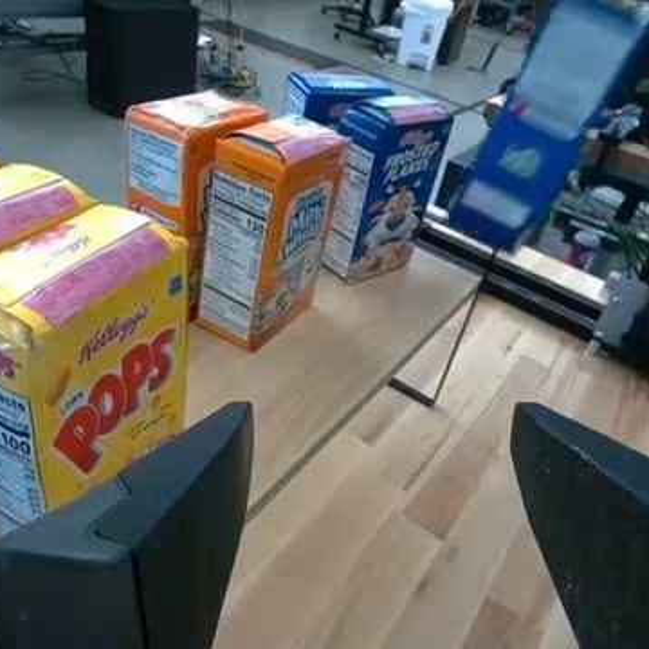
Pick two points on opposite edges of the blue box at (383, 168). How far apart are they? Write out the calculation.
Real span ≈ 13.2 cm
Edge pixels: (350, 282), (404, 98)
Apparent span = √((404 - 350)² + (282 - 98)²) = 192 px
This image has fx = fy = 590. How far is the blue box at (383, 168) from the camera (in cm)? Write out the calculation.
Distance from the camera = focal length · real span / apparent span = 590 · 13.2 / 192 = 40.6 cm
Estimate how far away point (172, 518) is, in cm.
6.7
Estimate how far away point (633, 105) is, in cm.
154.8
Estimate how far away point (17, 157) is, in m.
2.670
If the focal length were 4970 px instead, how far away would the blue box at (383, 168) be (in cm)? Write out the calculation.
Distance from the camera = focal length · real span / apparent span = 4970 · 13.2 / 192 = 341.7 cm
